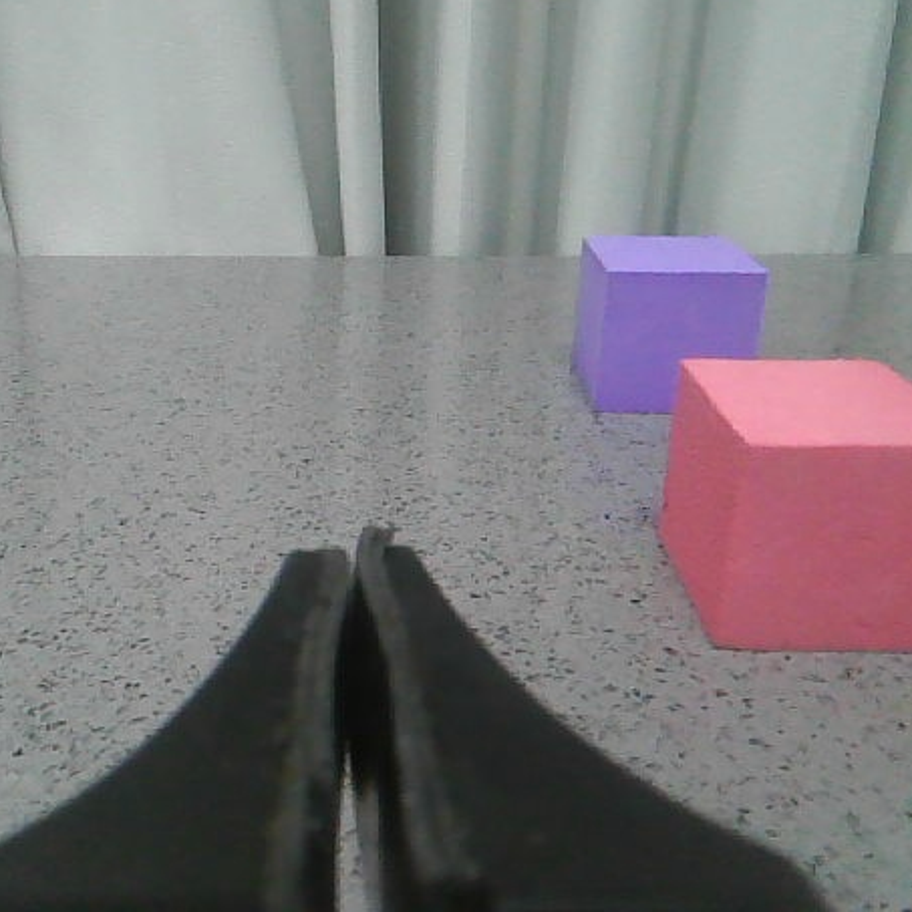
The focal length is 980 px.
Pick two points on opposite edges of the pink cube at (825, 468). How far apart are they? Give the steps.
Real size ≈ 8.0 cm
Edge pixels: (823, 650), (827, 362)
Size in pixels = √((827 − 823)² + (650 − 362)²) = 288 px
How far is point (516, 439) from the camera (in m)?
0.377
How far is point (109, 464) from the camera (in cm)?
36.1
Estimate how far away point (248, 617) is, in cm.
27.2
